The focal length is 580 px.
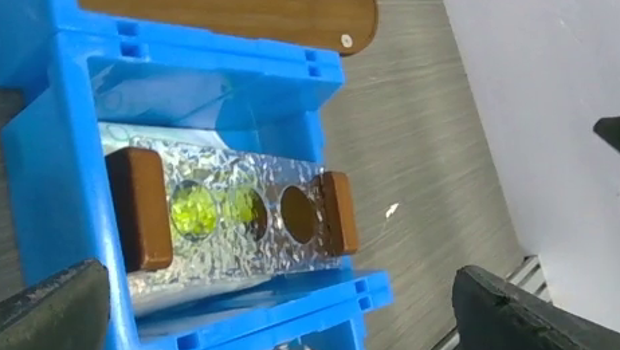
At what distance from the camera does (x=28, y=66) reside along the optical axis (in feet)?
0.946

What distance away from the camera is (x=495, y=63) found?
813 millimetres

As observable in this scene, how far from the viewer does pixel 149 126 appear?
38.5 centimetres

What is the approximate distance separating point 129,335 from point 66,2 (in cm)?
15.0

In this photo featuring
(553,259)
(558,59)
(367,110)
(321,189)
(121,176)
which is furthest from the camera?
(553,259)

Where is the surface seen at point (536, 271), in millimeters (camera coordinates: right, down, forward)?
(325, 140, 841)

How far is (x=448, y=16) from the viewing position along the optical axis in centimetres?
83.1

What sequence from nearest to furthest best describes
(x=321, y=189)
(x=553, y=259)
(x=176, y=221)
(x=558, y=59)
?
1. (x=176, y=221)
2. (x=321, y=189)
3. (x=558, y=59)
4. (x=553, y=259)

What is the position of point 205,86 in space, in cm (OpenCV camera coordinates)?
(-6.1, -5.1, 33.7)

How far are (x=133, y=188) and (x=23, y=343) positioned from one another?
0.575 ft

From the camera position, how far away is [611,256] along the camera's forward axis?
78.9 cm

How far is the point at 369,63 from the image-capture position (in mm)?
642

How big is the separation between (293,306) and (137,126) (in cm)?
15.9

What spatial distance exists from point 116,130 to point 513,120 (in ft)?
2.001

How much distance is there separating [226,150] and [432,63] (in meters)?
0.483

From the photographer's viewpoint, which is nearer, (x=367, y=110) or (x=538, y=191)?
(x=367, y=110)

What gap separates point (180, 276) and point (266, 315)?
1.89 inches

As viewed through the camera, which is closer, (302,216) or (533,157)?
(302,216)

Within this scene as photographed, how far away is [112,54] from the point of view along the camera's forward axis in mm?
268

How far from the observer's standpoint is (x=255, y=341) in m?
0.286

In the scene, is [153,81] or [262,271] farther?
[262,271]

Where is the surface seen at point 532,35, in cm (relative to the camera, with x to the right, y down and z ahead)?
(29.2, -18.3, 78.1)

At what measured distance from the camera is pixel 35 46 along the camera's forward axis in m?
0.269
